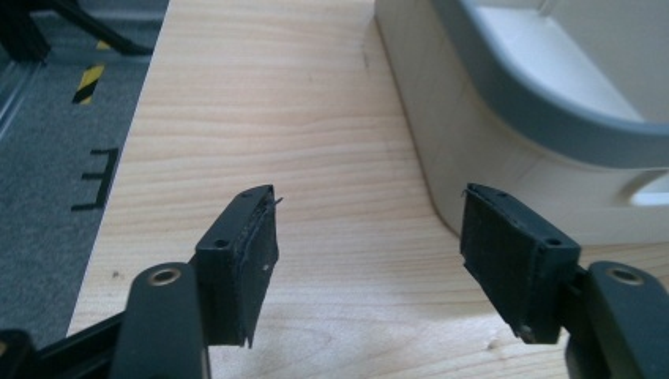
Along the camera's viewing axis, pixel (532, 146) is 11.1 cm out.
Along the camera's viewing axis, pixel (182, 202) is 16.5 cm out.
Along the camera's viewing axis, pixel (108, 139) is 88.1 cm out.
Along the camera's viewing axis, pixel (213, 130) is 19.5 cm out.
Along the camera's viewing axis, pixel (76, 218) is 74.9 cm out.
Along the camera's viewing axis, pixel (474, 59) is 11.9 cm out.
